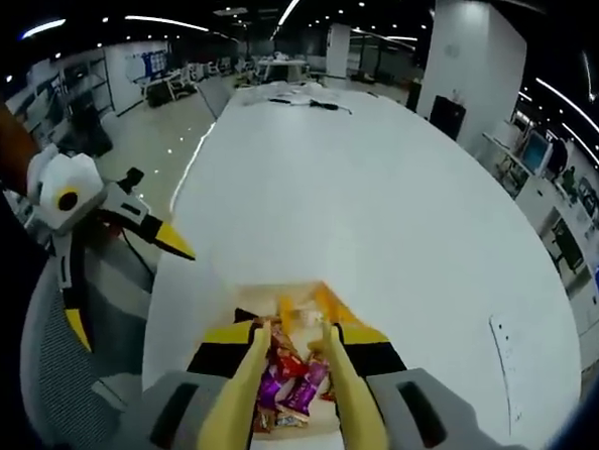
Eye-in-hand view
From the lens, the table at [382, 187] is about 48.7 cm away.
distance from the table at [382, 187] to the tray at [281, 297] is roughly 36.6 cm
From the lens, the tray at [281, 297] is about 26.7 cm away.
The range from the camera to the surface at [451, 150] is 76.6 cm.
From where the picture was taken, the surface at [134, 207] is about 17.8 cm away.
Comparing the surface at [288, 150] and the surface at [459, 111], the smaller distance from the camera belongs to the surface at [288, 150].
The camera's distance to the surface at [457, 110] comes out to 167.3 cm.
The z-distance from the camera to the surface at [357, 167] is 53.8 cm.
